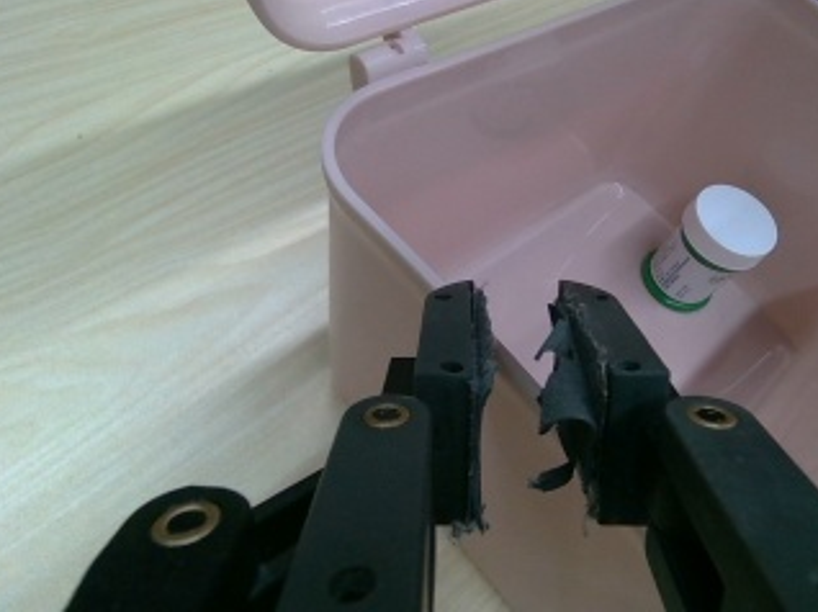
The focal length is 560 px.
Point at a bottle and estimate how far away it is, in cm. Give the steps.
Location: (721, 240)
Opposite edges: (657, 299), (757, 199)
Size in the image = sqrt((757 - 657)^2 + (299 - 199)^2) = 141 px
Actual size ≈ 6.5 cm
Distance = focal length * actual size / size in the image = 560 * 6.5 / 141 = 25.8 cm
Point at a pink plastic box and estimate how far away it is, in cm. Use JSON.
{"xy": [520, 158], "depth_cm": 22.7}
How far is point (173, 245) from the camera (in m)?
0.243
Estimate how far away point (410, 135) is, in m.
0.161
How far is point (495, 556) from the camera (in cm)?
17.9
